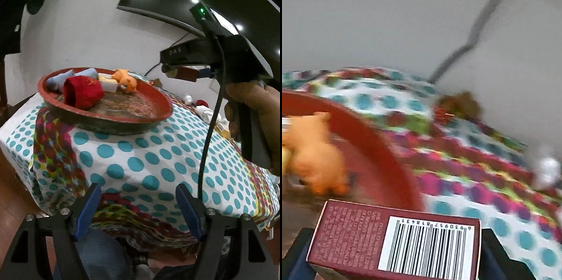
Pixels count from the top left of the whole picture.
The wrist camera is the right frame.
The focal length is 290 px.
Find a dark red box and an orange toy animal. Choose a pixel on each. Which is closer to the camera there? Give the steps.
Dark red box: pixel (397, 252), depth ≈ 9.8 cm
Orange toy animal: pixel (317, 160), depth ≈ 24.8 cm
Comparison: 9.8 < 24.8
Answer: dark red box
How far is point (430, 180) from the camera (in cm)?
33.2
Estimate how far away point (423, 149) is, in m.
0.358
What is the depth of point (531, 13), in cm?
32.5
